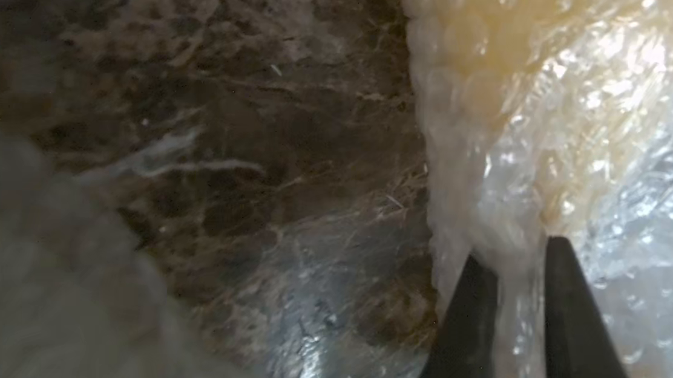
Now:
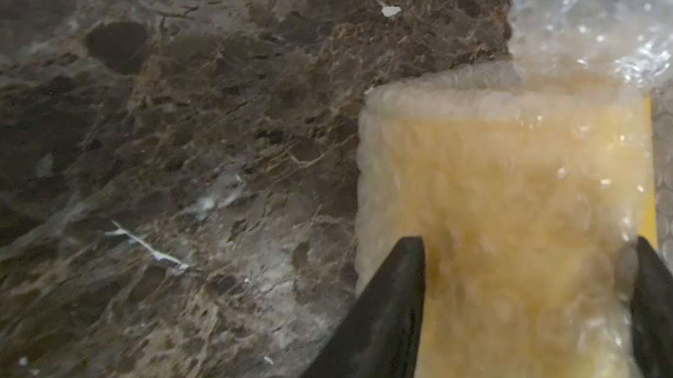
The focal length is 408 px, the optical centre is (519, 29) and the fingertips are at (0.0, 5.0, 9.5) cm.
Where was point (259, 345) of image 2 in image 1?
[267, 49]
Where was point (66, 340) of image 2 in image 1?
out of view
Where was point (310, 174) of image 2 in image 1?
out of view
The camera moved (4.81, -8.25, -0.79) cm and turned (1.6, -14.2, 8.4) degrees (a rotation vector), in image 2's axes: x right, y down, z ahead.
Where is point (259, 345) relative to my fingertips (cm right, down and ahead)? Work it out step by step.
Same point in image 1: (267, 49)
Lens distortion: small
Without the rotation = (267, 49) rotated by (-1.6, 14.2, -8.4) degrees = (395, 84)
Parallax in y = 84 - 345 = -261 px
Pixels from centre = 84 - 29 = 55 px
Depth = (focal length * move down - pixels from centre * move ahead) / parallax = (408 * (-8.25) - 55 * (-0.79)) / (-261) = (-3366 - (-43.45)) / (-261) = -3322.55 / (-261) = 12.7 cm
Right of the camera ~ -8.1 cm
Down from the camera ~ 9.2 cm
From the fingertips = (right, down, depth) - fingertips = (-8.1, 9.2, 12.7) - (0.0, 5.0, 9.5) = (-8.1, 4.2, 3.2) cm
Between the fingers? no
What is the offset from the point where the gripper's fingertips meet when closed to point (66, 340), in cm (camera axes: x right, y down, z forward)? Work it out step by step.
Same point in image 1: out of view, so can't triangulate
Depth ~ 12.0 cm
Right of the camera ~ -13.4 cm
Down from the camera ~ 8.6 cm
From the fingertips = (right, down, depth) - fingertips = (-13.4, 8.6, 12.0) - (0.0, 5.0, 9.5) = (-13.4, 3.6, 2.5) cm
Between the fingers? no
